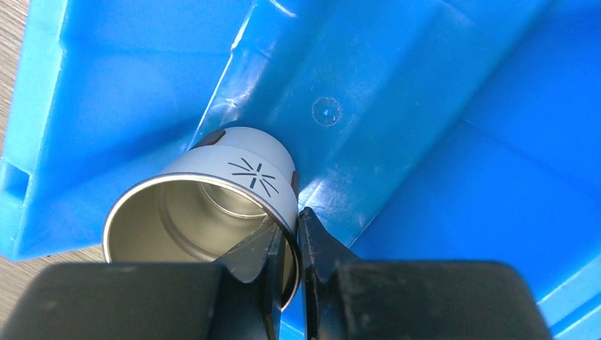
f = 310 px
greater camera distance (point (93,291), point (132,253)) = Point (132,253)
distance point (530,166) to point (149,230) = 15 centimeters
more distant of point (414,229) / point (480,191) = Point (414,229)
